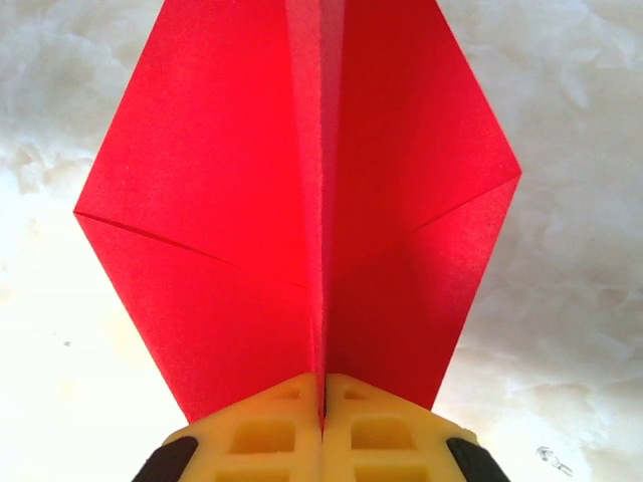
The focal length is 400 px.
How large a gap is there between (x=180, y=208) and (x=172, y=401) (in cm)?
13.6

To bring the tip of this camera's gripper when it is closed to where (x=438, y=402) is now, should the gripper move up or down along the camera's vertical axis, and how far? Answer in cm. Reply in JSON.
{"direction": "down", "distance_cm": 3.0}

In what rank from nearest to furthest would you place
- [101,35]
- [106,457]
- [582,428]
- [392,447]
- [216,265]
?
[392,447]
[216,265]
[582,428]
[106,457]
[101,35]

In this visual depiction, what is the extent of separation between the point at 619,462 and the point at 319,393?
142 millimetres

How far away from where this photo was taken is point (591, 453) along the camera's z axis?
0.492 ft

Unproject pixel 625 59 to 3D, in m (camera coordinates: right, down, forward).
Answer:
(0.125, -0.076, 0.161)

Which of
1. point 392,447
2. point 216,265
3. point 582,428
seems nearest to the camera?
point 392,447

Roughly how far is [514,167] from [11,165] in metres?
0.264

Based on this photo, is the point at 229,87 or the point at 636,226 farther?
the point at 636,226

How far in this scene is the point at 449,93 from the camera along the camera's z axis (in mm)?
98

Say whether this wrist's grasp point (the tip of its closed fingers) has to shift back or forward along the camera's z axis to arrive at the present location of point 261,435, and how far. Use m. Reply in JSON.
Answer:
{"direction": "back", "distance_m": 0.023}

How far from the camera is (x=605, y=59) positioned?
0.163 meters

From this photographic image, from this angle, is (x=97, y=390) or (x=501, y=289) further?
(x=97, y=390)

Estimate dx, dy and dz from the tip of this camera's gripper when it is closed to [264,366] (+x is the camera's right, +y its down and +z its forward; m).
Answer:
(-0.015, -0.005, 0.007)

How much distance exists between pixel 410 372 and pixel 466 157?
0.191 ft

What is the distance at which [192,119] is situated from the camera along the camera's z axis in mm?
88

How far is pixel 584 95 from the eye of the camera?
0.535ft

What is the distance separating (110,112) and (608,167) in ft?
0.797

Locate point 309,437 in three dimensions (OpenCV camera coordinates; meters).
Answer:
(-0.002, 0.031, 0.063)

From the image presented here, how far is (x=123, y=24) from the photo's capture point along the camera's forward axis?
0.220 metres

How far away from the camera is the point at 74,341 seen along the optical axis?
0.206m

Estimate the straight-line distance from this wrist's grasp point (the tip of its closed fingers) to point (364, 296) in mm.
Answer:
25

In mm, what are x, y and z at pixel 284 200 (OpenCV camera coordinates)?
(-9, -11, 95)

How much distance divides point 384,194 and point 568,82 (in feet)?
0.409

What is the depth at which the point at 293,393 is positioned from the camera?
8.0cm

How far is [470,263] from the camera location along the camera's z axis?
0.343 ft

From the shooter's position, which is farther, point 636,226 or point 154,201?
point 636,226
